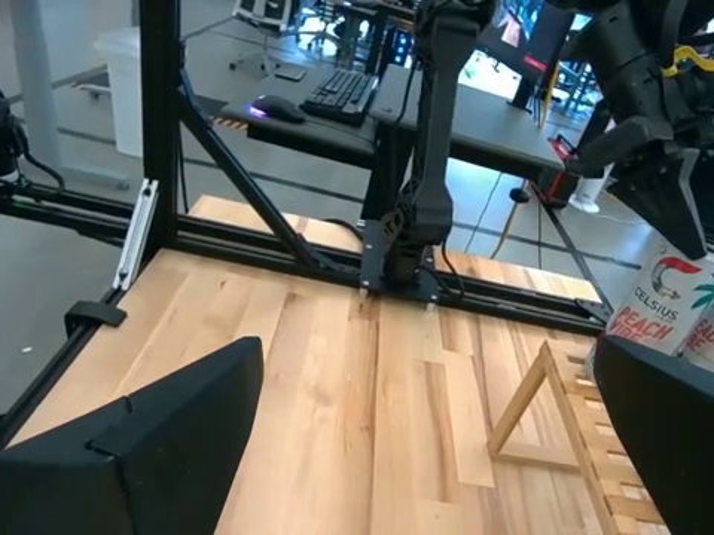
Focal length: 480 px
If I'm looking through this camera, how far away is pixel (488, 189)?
Roughly 3.645 m.
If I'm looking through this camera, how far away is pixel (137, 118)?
Roughly 2.659 m.
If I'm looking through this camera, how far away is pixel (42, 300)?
Roughly 1.708 m.
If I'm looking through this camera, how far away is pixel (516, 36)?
Roughly 1.052 m.
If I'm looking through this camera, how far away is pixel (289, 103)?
Roughly 1.133 m.
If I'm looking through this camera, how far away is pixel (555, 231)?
Roughly 3.256 m.
